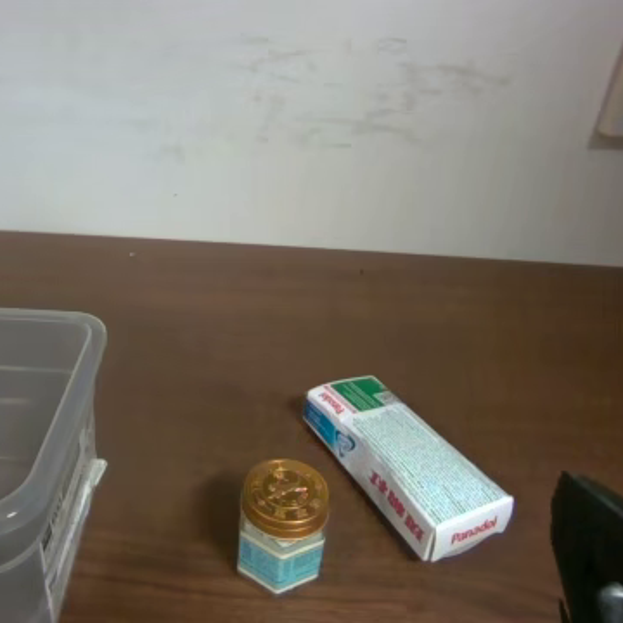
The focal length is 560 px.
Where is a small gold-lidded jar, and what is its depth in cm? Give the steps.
Location: (284, 495)
Edge pixels: (241, 523), (322, 528)
Apparent size = √((322 − 241)² + (528 − 523)²) = 81 px
Actual size ≈ 3.6 cm
Depth = focal length × actual size / apparent size = 560 × 3.6 / 81 = 24.9 cm
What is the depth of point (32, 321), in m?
0.28
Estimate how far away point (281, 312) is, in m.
0.50
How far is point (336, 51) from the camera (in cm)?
52.3
